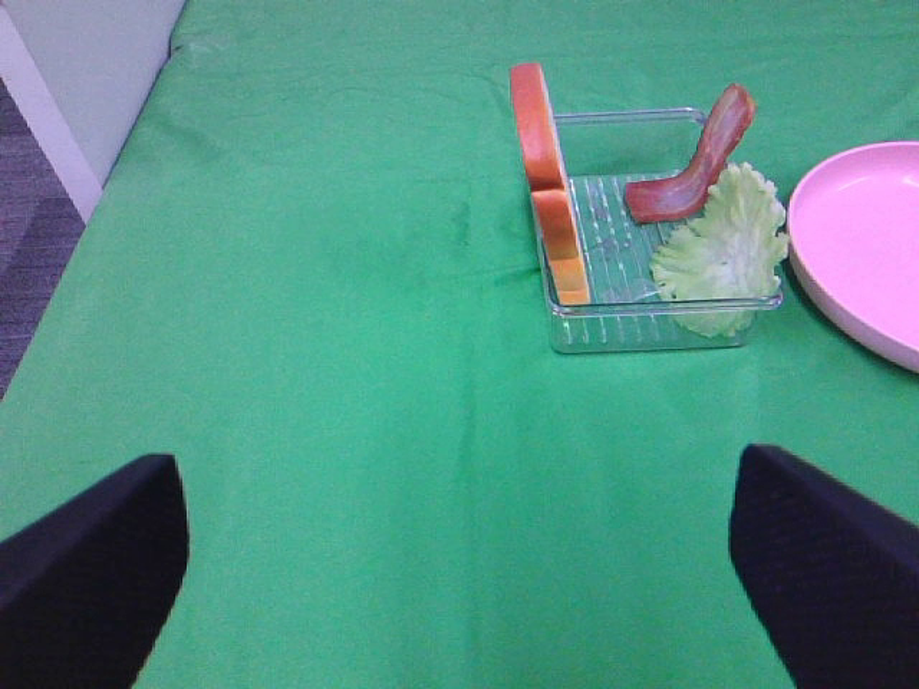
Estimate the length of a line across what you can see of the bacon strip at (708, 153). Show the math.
Actual span ≈ 10.5 cm
Edge pixels: (637, 222), (754, 110)
Span in the image = √((754 - 637)² + (222 - 110)²) = 162 px
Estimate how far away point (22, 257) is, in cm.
133.8
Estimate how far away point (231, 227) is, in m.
0.525
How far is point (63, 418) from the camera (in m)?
0.421
